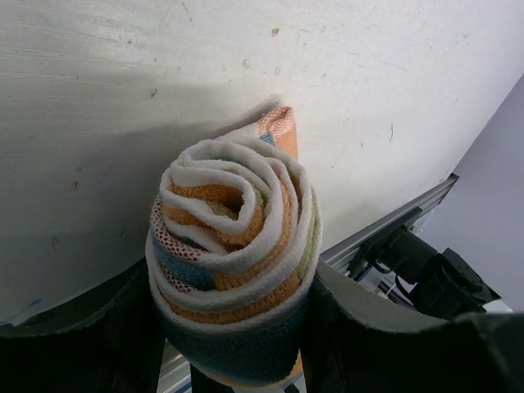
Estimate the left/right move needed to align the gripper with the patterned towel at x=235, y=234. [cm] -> 0.4 centimeters right
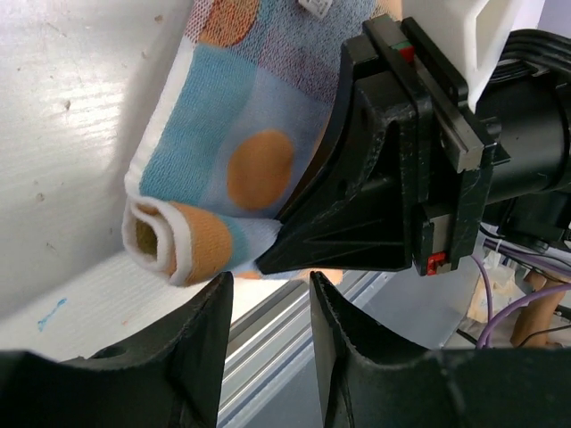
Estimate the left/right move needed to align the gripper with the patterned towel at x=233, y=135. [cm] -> 2.1 centimeters left
